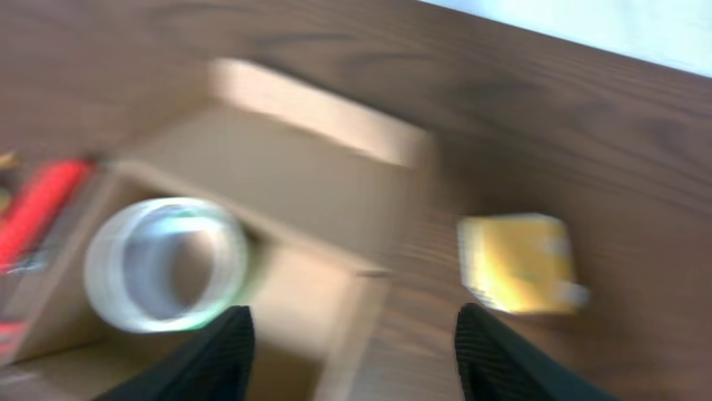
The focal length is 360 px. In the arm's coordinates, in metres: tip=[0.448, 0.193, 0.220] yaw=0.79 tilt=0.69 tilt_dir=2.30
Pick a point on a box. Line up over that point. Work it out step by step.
Box: at (313, 165)
Spot straight below the gripper: (340, 306)
Gap right in the image ≈ -0.025 m
Gap up in the image ≈ 0.110 m
Image right, in the arm's axes = (cos(yaw), sin(yaw)) = (cos(0.79), sin(0.79)) = (0.704, 0.710)
Image up, in the arm's axes = (-sin(yaw), cos(yaw)) = (-0.710, 0.704)
Move = gap right · image right + gap up · image up = -0.025 · (0.704, 0.710) + 0.110 · (-0.710, 0.704) = (-0.096, 0.060) m
Target = tip + move = (0.448, 0.193) + (-0.096, 0.060) = (0.352, 0.253) m
Length of the move = √((-0.096)² + 0.060²) = 0.113 m
Already lined up (within 0.02 m)? 0.113 ≥ 0.02, so no
